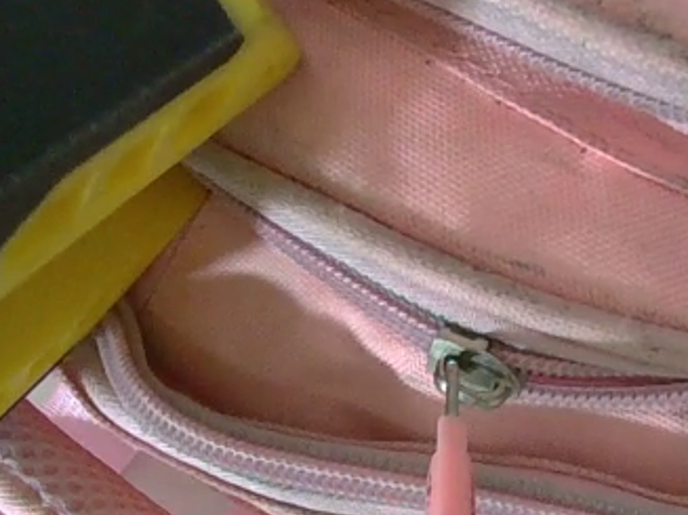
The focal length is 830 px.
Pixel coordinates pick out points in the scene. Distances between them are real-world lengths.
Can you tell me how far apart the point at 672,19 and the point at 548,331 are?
44mm

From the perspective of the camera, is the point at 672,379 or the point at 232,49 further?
the point at 672,379

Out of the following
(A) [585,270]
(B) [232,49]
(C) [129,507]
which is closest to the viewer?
(B) [232,49]

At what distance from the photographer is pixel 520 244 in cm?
11.6

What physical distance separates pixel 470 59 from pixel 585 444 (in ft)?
0.205

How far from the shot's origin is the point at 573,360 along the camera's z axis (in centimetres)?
11.8

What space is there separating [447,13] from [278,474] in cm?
7.5

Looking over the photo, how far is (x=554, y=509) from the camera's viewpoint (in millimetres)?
123

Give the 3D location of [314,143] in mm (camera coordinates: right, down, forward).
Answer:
(-4, -16, 121)

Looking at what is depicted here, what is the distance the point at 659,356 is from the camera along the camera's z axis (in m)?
0.113

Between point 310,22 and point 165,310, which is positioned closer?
point 310,22

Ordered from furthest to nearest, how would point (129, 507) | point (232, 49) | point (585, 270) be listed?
point (129, 507) > point (585, 270) > point (232, 49)

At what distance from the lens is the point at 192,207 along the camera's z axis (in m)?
0.137

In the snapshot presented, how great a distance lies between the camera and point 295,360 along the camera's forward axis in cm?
13.9

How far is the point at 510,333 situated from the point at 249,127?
0.048 m

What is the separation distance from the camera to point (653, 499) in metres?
0.124

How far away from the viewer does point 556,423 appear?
0.418 ft

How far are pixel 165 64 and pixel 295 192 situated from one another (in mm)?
48

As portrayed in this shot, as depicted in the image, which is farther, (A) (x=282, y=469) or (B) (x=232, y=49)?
(A) (x=282, y=469)

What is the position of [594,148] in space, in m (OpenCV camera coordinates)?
(0.035, -0.015, 0.115)

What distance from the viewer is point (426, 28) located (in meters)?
0.116

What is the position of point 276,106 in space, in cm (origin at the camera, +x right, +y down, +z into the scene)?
(-0.9, -2.1, 12.0)

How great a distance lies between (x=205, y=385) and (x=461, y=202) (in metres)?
0.056
